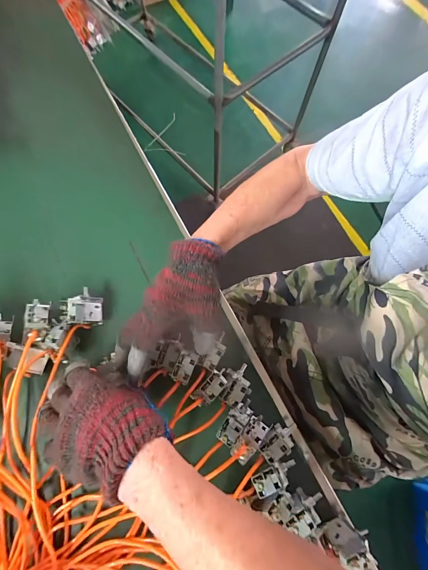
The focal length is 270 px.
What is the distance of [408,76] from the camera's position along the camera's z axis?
1987 millimetres

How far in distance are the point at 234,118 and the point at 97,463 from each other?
1611 mm

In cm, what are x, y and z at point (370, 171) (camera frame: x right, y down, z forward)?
(16.0, -11.6, 27.9)

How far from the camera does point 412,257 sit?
0.851 ft

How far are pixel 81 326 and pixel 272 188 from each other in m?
0.32

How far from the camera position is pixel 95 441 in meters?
0.25

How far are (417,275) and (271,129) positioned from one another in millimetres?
1329

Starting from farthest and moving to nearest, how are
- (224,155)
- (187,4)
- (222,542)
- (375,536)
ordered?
(187,4)
(224,155)
(375,536)
(222,542)

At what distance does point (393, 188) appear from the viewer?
26.5 cm

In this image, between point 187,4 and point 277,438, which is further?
point 187,4

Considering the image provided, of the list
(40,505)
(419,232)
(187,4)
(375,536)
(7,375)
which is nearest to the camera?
(419,232)

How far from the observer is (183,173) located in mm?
1262

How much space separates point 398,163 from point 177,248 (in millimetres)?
238

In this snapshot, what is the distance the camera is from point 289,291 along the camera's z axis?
51.9 centimetres

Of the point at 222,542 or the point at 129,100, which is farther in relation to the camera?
the point at 129,100

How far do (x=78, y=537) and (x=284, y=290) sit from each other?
45.3 cm

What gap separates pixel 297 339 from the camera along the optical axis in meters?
0.45

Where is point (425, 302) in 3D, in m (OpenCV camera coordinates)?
(0.174, 0.014, 0.225)

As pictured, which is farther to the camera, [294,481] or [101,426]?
[294,481]

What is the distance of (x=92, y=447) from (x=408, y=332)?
0.31m

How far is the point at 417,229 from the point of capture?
0.25 metres

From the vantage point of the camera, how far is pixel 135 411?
264mm

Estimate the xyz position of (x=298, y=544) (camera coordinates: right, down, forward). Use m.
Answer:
(0.067, 0.205, 0.216)
